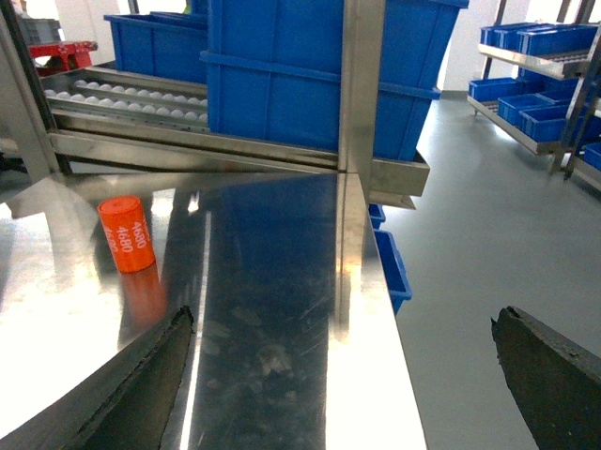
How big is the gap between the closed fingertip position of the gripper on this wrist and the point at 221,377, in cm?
26.8

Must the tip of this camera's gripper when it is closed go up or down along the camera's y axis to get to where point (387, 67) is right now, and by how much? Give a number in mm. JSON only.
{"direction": "up", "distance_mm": 344}

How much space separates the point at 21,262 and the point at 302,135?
54.7 cm

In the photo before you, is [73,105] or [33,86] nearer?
[33,86]

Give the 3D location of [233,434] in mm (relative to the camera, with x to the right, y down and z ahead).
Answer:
(-56, 155, 287)

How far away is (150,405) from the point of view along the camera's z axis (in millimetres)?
78

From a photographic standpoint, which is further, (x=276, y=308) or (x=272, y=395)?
(x=276, y=308)

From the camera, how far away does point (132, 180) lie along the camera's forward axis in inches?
28.55

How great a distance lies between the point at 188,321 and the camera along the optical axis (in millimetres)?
97

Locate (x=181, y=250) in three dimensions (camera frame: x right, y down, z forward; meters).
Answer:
(-0.170, 0.024, 0.512)

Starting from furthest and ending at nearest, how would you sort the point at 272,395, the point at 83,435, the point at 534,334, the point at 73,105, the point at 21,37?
the point at 73,105
the point at 21,37
the point at 272,395
the point at 534,334
the point at 83,435

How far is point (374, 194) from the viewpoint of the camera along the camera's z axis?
33.34 inches

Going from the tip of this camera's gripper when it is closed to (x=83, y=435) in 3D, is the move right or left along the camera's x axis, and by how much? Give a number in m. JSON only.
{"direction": "left", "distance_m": 0.044}

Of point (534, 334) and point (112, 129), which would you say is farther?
point (112, 129)

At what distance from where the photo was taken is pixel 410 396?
314 mm

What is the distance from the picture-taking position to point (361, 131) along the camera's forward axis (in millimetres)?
704

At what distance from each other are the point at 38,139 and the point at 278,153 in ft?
1.54

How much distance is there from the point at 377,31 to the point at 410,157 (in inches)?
11.25

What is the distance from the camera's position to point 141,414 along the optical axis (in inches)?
2.95

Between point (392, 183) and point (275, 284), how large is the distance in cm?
46.2

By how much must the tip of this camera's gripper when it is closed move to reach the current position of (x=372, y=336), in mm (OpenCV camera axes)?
(56, 81, 275)

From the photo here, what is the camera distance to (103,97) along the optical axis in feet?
3.44

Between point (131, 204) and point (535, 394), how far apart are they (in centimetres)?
44.2

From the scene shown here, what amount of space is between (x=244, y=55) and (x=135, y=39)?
0.62 m

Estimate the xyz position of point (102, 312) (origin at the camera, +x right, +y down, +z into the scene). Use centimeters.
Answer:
(-22.0, 8.6, 40.4)

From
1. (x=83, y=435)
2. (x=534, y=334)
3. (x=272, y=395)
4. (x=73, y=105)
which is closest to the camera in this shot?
(x=83, y=435)

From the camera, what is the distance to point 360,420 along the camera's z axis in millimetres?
296
